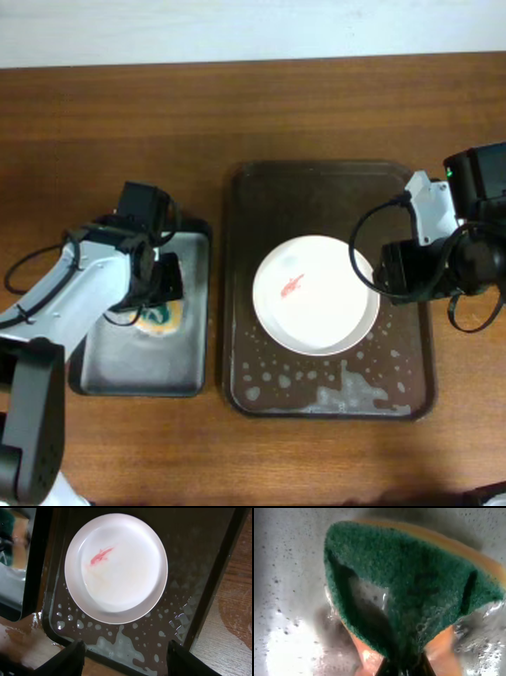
Operator: For the TCP to reach the grey sponge tray @ [266, 637], what translation is needed in the TCP frame?
Robot: left 3.0 inches, then up 0.1 inches, then forward 0.4 inches
